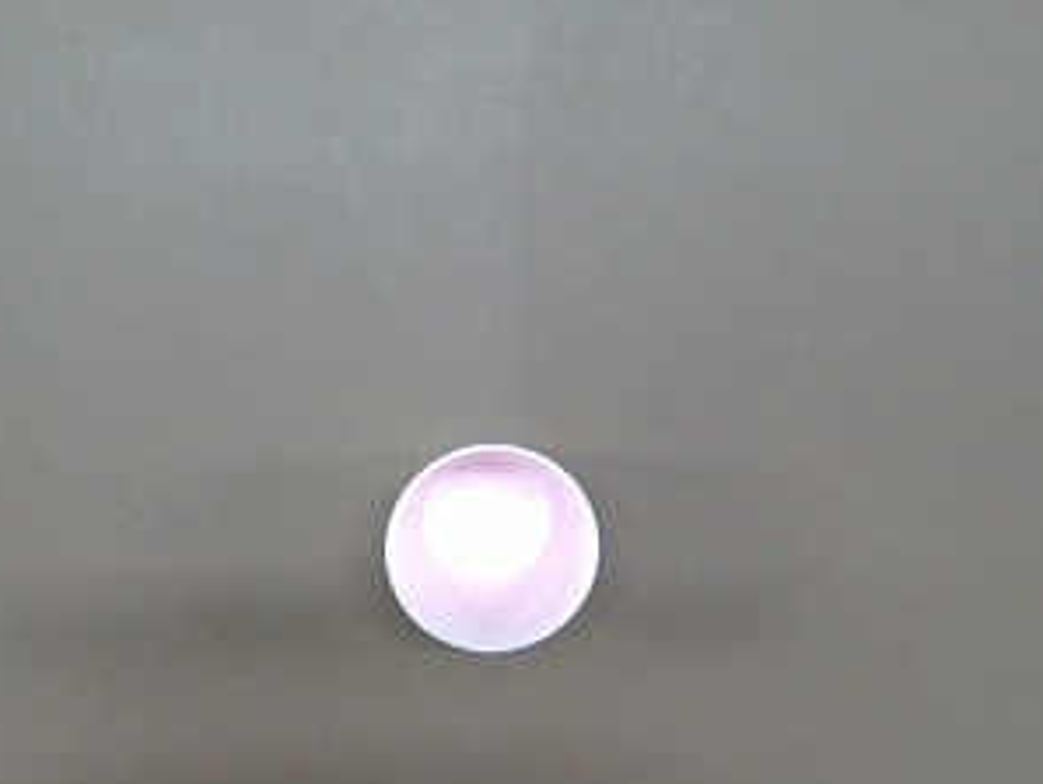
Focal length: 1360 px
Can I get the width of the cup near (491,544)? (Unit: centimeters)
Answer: 8.8
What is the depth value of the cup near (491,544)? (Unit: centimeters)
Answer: 56.4
